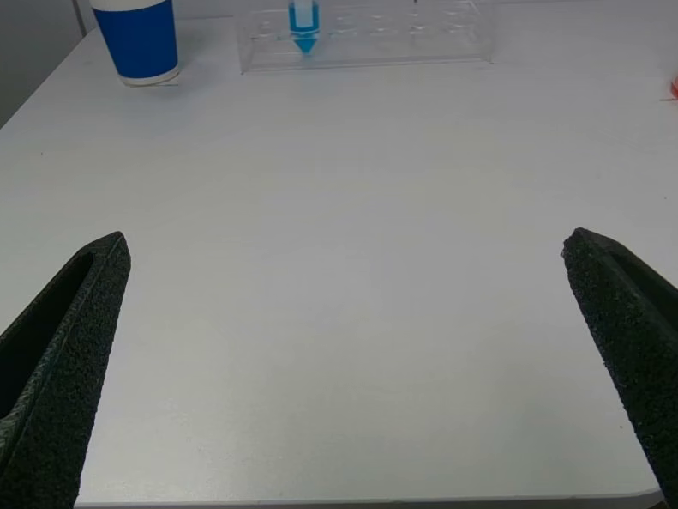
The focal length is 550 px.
Input: Between the spot at (561, 45) and the spot at (648, 198), which is further from where the shot was taken?
Output: The spot at (561, 45)
Input: Is the spot at (507, 365) more distant from the camera than 500 millimeters?
Output: No
Input: Depth reading at the spot at (227, 492)?
Output: 216 millimeters
Input: Which is the more faraway one, the spot at (209, 449) or the spot at (26, 249)?
Output: The spot at (26, 249)
Input: Report the point-to-point distance between the spot at (648, 198) and the spot at (507, 365).
Output: 174 millimeters
Input: What depth would a depth sensor at the camera report for the spot at (609, 464)?
Output: 224 millimeters
Input: How far is the spot at (227, 492) to the spot at (209, 449)?
Output: 21 millimeters
